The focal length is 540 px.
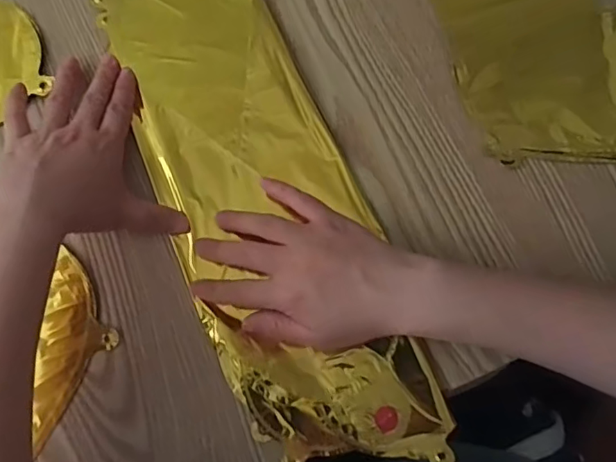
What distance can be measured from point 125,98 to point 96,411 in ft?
0.728

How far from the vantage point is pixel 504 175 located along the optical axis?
408 millimetres

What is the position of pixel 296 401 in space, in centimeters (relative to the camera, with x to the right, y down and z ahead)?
(-0.8, 11.4, 36.1)

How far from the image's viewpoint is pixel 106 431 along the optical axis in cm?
35.5

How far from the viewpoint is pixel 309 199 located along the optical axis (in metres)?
0.369

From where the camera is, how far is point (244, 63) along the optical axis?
405 mm

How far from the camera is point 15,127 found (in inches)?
13.87

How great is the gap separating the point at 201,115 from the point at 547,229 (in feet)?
0.877

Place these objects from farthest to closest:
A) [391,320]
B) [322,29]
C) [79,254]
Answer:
[322,29] → [79,254] → [391,320]

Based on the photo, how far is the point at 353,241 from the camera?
0.348 m

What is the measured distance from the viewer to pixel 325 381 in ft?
1.193

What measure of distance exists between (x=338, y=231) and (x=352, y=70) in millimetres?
140

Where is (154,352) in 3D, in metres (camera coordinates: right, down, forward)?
(-0.106, 0.084, 0.366)

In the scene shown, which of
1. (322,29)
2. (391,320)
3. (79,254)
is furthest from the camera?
(322,29)

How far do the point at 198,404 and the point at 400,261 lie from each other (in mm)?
166

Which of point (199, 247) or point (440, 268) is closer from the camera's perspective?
point (440, 268)

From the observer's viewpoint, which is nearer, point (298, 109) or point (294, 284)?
point (294, 284)

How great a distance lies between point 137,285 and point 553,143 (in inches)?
12.70

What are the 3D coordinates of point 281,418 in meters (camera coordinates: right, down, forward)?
(-0.018, 0.125, 0.360)

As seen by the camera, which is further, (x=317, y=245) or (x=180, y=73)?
(x=180, y=73)

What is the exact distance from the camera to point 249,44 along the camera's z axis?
1.334 feet

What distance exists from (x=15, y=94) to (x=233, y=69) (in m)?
0.154

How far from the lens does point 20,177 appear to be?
0.306 m
